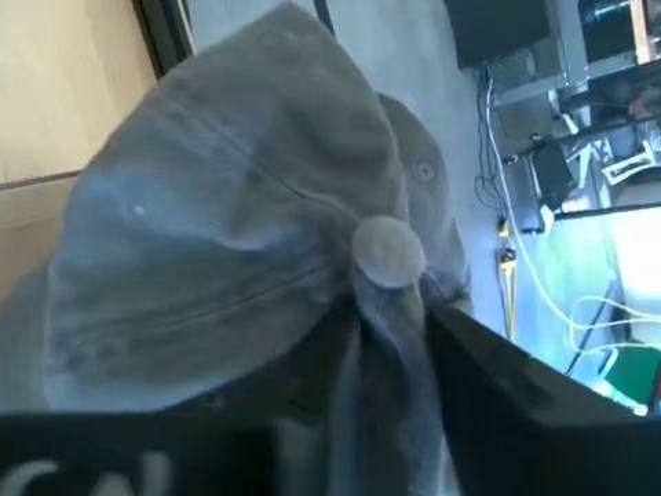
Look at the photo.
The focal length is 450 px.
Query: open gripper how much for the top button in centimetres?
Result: 1.6 centimetres
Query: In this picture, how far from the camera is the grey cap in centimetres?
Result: 11.4 centimetres
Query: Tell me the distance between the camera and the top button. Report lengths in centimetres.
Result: 9.6 centimetres
